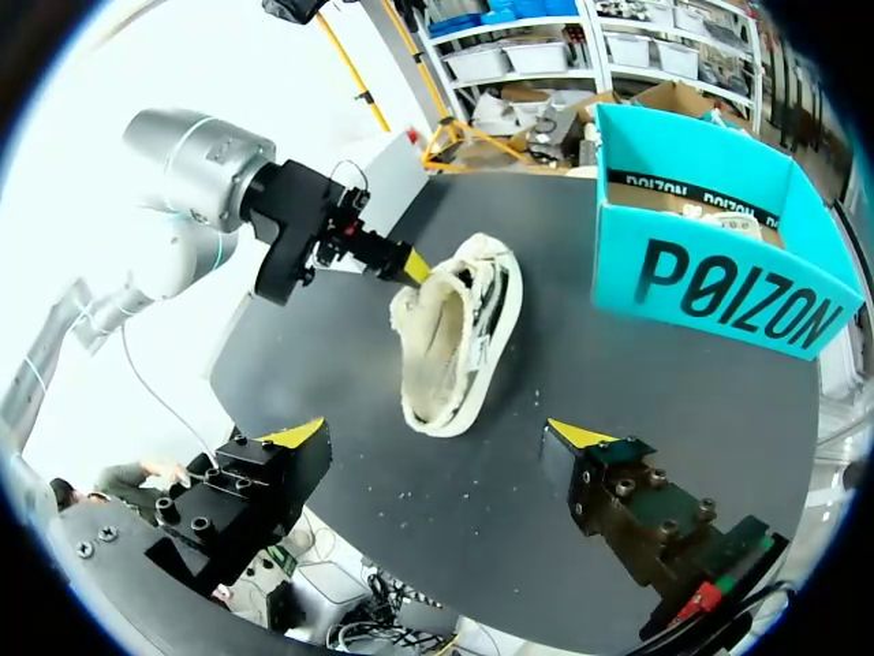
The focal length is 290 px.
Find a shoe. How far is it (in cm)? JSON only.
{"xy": [473, 369], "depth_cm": 28.9}
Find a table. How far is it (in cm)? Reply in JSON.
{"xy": [440, 481], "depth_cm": 28.3}
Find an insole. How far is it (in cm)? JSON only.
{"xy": [433, 328], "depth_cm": 32.0}
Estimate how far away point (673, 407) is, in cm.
22.2
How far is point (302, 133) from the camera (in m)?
1.332
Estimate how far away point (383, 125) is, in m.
1.272
